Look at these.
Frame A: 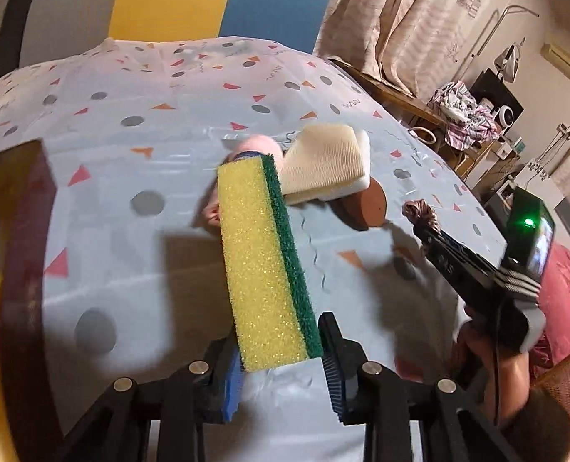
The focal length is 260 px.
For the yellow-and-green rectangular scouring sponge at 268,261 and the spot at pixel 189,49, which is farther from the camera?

The spot at pixel 189,49

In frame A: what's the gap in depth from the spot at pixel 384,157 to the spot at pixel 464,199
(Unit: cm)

About 6.7 centimetres

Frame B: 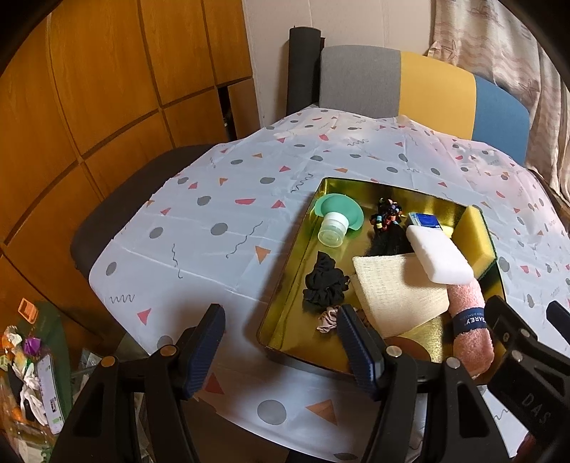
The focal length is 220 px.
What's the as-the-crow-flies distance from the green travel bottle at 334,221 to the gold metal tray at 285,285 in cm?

About 11.2 centimetres

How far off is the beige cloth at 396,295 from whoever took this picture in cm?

About 20.0 centimetres

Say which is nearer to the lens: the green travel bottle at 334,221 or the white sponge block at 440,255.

The white sponge block

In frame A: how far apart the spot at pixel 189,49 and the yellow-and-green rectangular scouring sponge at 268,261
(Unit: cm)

About 73.9 centimetres

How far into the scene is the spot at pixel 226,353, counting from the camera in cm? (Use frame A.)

About 7.9 centimetres

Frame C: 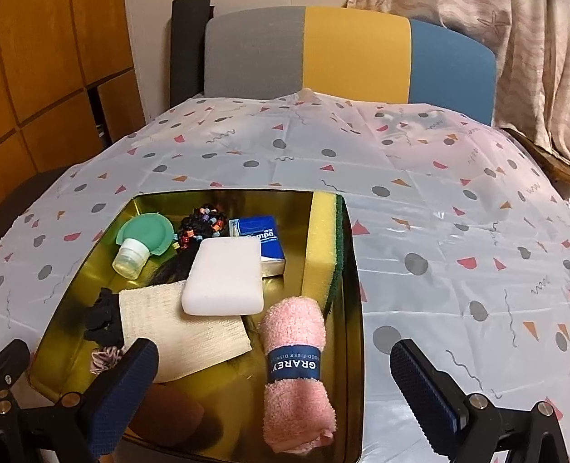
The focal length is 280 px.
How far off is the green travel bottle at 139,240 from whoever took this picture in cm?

About 28.9 centimetres

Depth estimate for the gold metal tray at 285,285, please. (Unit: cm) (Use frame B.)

About 23.0 centimetres

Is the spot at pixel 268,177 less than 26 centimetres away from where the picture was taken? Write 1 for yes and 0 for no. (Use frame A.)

1

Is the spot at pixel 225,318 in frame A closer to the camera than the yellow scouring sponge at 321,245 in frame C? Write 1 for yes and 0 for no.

1

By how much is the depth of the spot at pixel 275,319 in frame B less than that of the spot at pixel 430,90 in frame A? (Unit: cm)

104.5 centimetres

